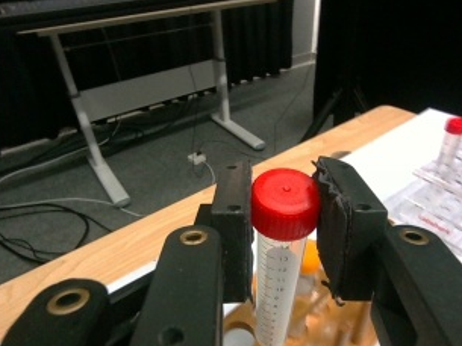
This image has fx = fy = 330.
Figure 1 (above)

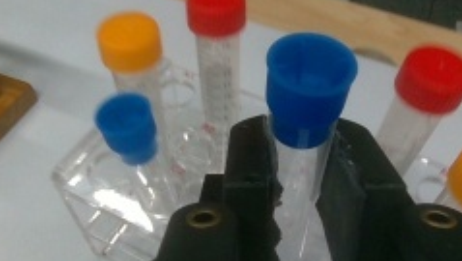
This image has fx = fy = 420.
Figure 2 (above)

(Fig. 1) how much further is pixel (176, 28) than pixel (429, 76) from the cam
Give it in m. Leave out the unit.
0.79

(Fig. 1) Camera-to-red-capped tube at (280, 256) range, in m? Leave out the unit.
0.10

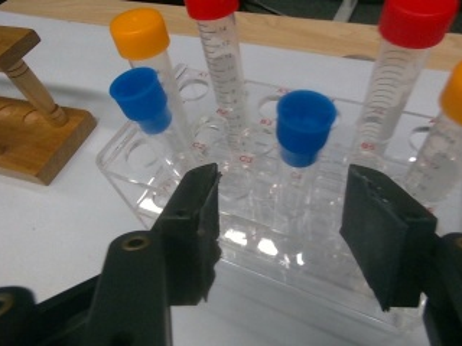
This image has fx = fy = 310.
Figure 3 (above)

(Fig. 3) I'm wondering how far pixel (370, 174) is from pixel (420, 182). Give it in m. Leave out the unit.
0.04

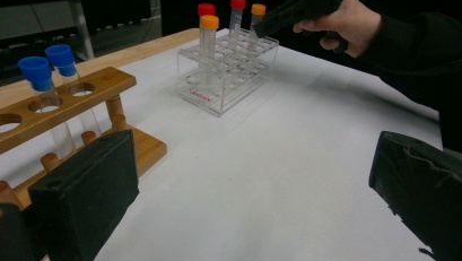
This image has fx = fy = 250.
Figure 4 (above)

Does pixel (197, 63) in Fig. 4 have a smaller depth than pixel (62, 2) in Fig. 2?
No

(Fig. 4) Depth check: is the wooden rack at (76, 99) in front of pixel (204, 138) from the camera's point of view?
Yes

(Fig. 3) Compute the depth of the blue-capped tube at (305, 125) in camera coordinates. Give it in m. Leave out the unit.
0.08

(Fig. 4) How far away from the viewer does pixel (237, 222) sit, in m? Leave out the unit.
0.22

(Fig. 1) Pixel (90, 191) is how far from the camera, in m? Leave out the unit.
1.56

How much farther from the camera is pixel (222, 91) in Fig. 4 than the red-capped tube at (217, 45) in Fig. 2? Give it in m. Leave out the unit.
0.19

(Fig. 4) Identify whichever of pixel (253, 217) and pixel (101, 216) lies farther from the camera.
pixel (253, 217)

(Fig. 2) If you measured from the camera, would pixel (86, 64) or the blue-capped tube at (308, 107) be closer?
blue-capped tube at (308, 107)

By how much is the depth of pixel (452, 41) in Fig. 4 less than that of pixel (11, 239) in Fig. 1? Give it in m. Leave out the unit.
1.03

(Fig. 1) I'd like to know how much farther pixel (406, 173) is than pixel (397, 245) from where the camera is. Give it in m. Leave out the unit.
0.40

